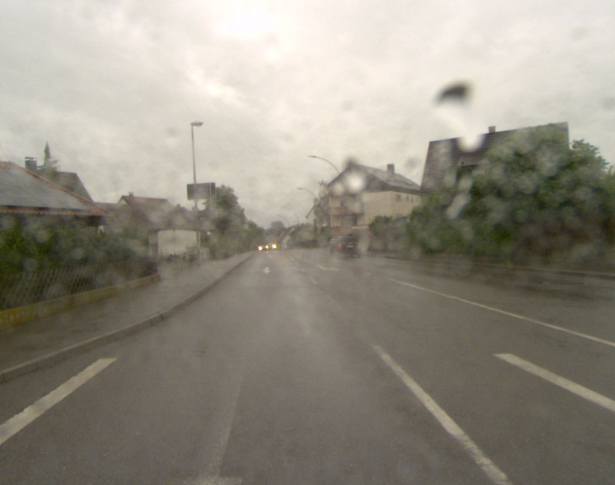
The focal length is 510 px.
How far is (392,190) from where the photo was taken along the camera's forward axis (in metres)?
67.9

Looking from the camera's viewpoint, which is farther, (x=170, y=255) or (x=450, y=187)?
(x=170, y=255)

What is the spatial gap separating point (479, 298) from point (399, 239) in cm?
2352

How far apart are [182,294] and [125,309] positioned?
8.16 feet

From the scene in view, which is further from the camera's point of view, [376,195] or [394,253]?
[376,195]

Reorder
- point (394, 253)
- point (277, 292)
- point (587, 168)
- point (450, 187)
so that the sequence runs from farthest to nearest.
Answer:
point (394, 253)
point (450, 187)
point (587, 168)
point (277, 292)

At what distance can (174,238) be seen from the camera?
3625 centimetres

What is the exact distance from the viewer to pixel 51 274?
1041cm

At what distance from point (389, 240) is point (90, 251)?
93.7 ft

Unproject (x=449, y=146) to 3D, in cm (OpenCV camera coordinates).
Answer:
(1136, -781, 4202)

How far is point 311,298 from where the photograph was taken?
12.9 m

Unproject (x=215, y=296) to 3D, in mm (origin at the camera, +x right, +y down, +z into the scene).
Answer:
(-2552, 1480, 13833)

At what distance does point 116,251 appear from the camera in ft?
45.6

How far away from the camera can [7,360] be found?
6814mm

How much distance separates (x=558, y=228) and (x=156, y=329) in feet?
58.7

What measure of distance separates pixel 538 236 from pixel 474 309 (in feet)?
42.4

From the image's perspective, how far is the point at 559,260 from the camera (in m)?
20.9

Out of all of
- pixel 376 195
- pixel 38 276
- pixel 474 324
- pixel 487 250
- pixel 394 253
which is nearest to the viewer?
pixel 474 324

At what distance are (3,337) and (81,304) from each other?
8.84 ft

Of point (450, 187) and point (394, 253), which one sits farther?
point (394, 253)

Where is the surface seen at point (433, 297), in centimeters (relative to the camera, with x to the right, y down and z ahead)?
(307, 135, 1279)

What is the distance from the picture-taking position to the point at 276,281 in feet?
58.7

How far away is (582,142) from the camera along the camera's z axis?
71.3ft
